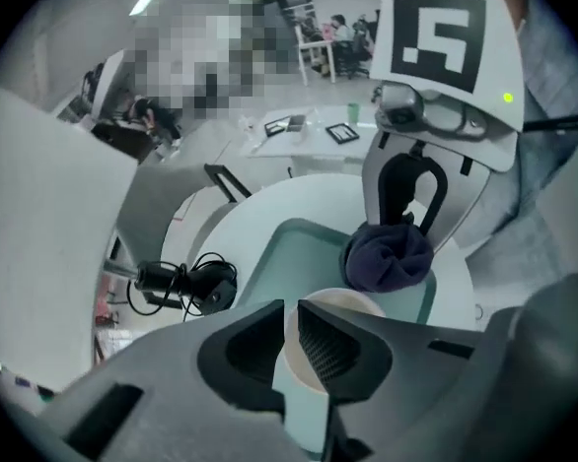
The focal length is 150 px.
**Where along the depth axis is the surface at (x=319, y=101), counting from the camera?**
69.8 inches

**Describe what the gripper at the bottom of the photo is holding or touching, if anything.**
The gripper's black fingers are at a round, pale cup-like object on the tray, though it isn't clear whether they are gripping it.

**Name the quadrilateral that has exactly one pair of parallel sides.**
A trapezoid (or trapezium)

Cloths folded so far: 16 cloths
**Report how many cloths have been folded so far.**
16 cloths

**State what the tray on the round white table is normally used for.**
A tray is normally used for holding or carrying items together.

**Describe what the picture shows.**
A gripper reaches over a round white table with a teal tray holding a pale round object and a dark bunched cloth, while another gripper with a black-and-white marker is near the cloth and an office-like room is behind.

